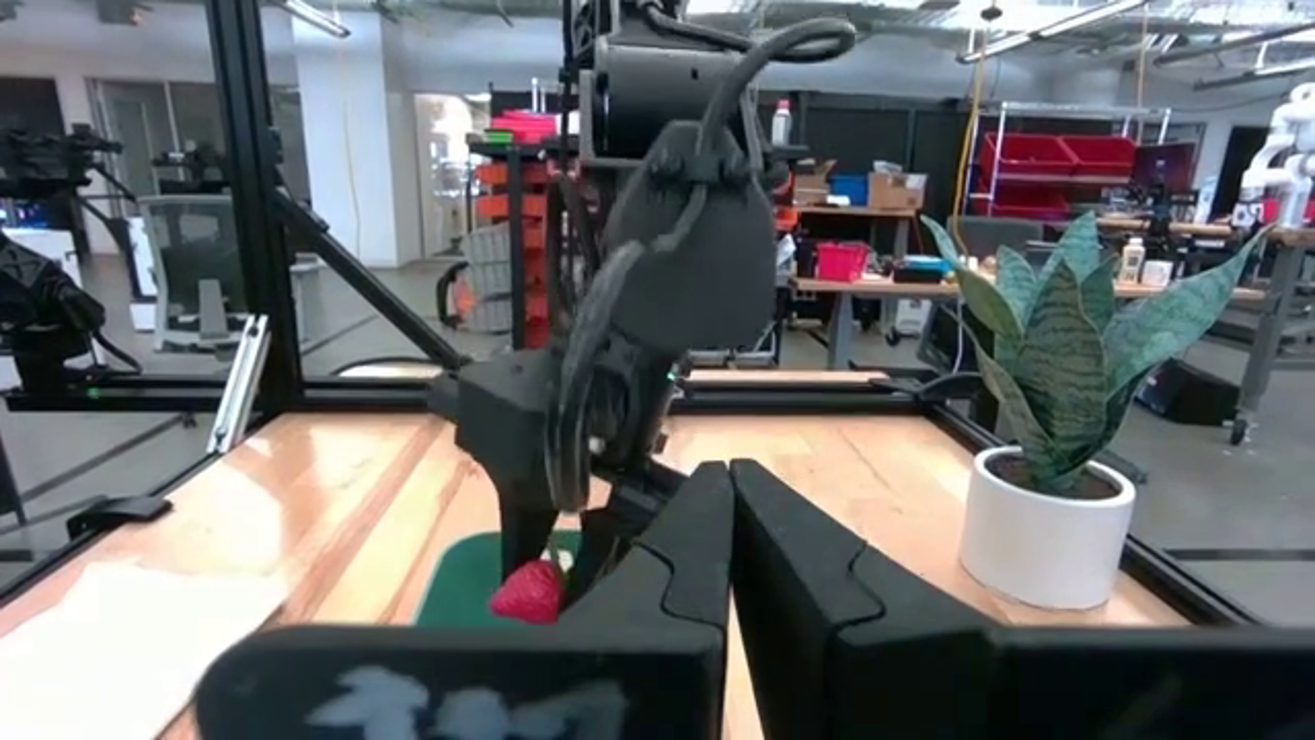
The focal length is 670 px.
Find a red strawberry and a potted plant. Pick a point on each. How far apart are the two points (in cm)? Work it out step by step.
Red strawberry: pixel (527, 599), depth ≈ 31.4 cm
Potted plant: pixel (1079, 348), depth ≈ 36.6 cm
Offset in the image plane ≈ 31.8 cm
Depth offset = 36.6 - 31.4 = 5.2 cm
Total distance = √(offset in the image plane² + depth offset²) = √(31.8² + 5.2²) = 32.2 cm
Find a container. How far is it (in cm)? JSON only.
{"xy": [843, 257], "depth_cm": 231.6}
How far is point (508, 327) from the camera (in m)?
2.714
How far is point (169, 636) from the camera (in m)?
0.358
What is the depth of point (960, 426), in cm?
69.4
